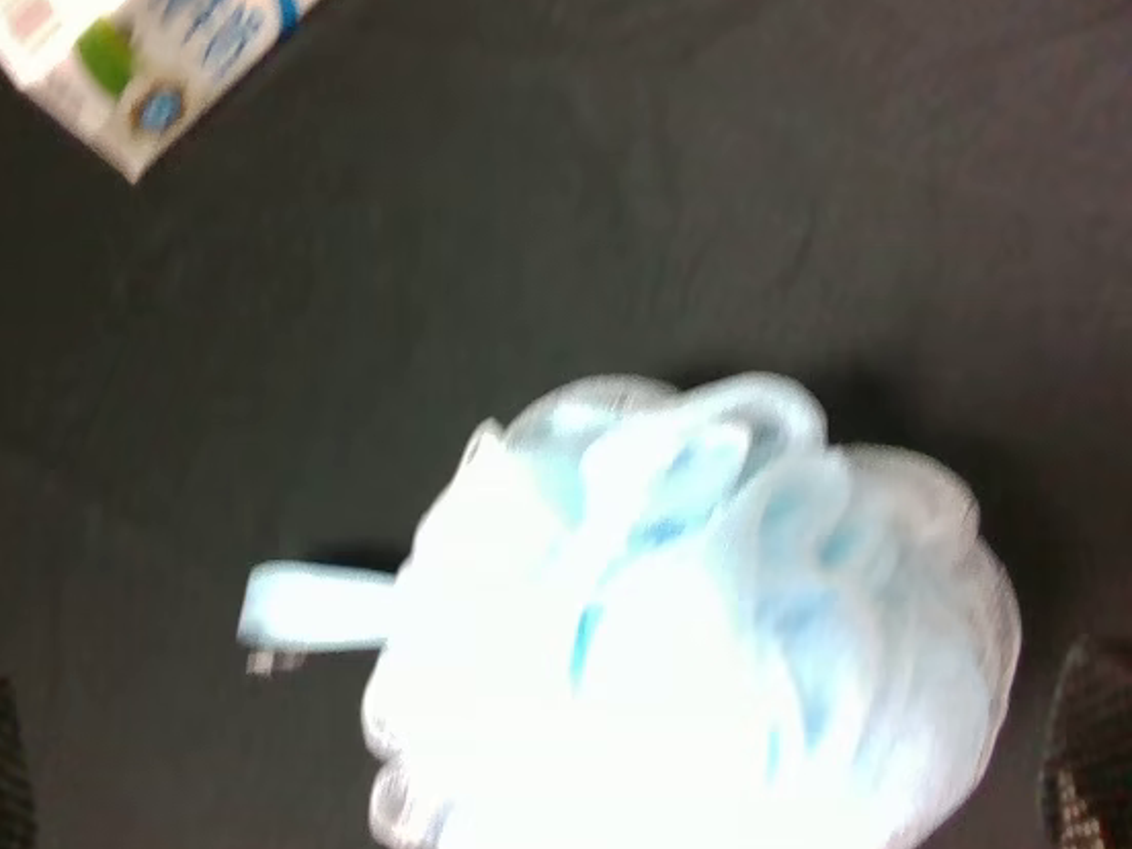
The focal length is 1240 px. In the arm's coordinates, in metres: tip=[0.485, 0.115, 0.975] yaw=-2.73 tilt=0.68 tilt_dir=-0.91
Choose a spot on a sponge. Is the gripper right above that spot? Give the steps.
Sponge: at (704, 642)
Going straight down, the gripper lands at: (635, 751)
Offset right in the picture ≈ 0.015 m
Offset up in the picture ≈ 0.022 m
Picture right, in the arm's axes = (cos(yaw), sin(yaw)) = (cos(-2.73), sin(-2.73)) = (-0.916, -0.400)
Picture up, in the arm's axes = (-sin(yaw), cos(yaw)) = (0.400, -0.916)
Move = offset right * picture right + offset up * picture up = 0.015 * (-0.916, -0.400) + 0.022 * (0.400, -0.916) = (-0.005, -0.026) m
Goal = tip + move = (0.485, 0.115) + (-0.005, -0.026) = (0.480, 0.089) m
Distance to move = sqrt((-0.005)^2 + (-0.026)^2) = 0.026 m
Lined up (within 0.02 m)? 0.026 >= 0.02, so no
